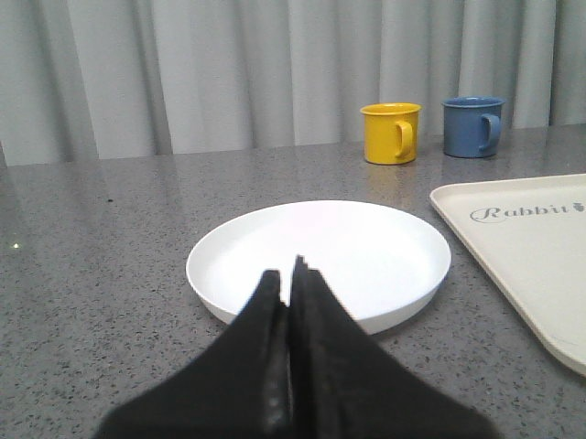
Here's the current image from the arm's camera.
From where this photo was taken, how far away is the spot at pixel column 225, row 300? Spell it out.

thirty centimetres

How far is the white plate at column 320, row 261 from me, looking through this camera? Spell it out.

thirty-five centimetres

Quick one: the spot at pixel column 134, row 312 or the spot at pixel column 504, row 51, which is farther out from the camera?

the spot at pixel column 504, row 51

Depth to the spot at pixel column 316, row 75, please. Spell it out.

sixty-eight centimetres

Find the distance between the spot at pixel column 200, row 74 and the camera. Spell it out.

sixty-eight centimetres

What is the depth value of the spot at pixel column 202, row 360? Spell it out.

eight centimetres

How far away from the viewer does the spot at pixel column 461, row 374 sit? Spell it out.

twenty-two centimetres

